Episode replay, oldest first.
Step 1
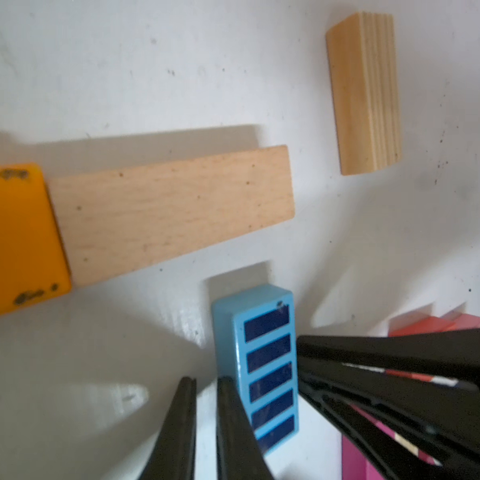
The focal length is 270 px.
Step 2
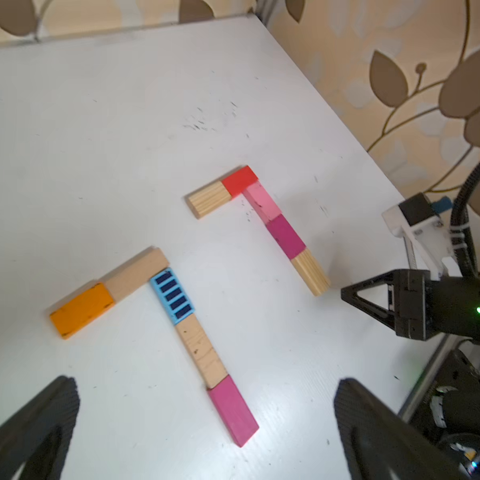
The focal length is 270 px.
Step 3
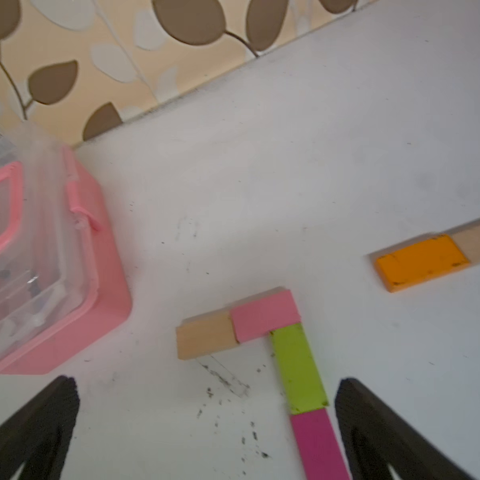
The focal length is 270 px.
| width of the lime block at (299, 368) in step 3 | 30 mm. |
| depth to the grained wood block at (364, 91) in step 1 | 110 mm. |
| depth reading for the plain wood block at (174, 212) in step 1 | 74 mm. |
